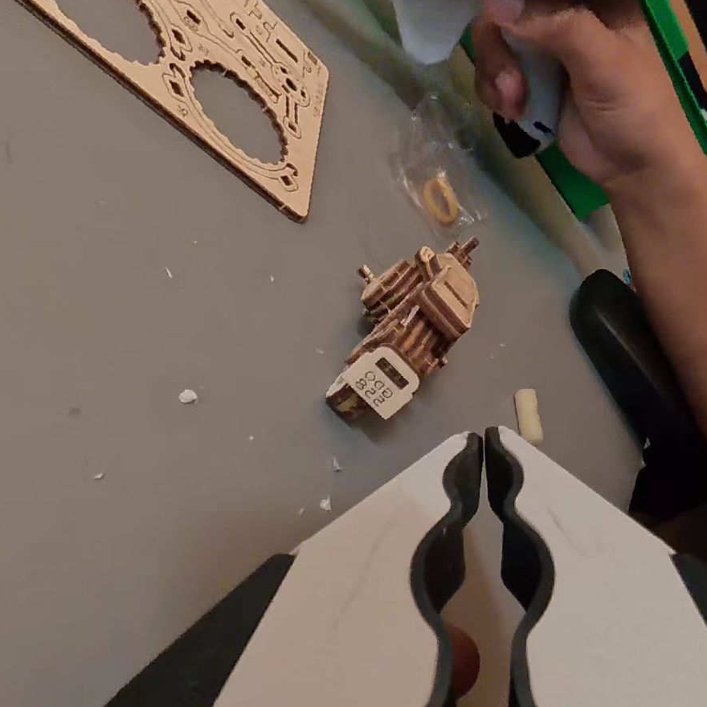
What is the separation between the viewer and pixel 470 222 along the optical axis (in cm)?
33.2

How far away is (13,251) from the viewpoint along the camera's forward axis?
159 mm

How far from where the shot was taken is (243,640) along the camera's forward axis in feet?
0.260

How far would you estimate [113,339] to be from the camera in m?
0.164

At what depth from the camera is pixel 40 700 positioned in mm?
114

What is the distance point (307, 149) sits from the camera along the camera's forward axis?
25.3cm

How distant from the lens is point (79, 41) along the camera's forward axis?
201 mm

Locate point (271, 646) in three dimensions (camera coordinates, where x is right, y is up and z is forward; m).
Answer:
(-0.010, -0.037, 0.077)

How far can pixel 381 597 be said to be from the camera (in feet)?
0.272

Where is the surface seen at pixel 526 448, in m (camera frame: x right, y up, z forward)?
(0.033, -0.019, 0.116)

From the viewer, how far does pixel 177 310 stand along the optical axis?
180mm
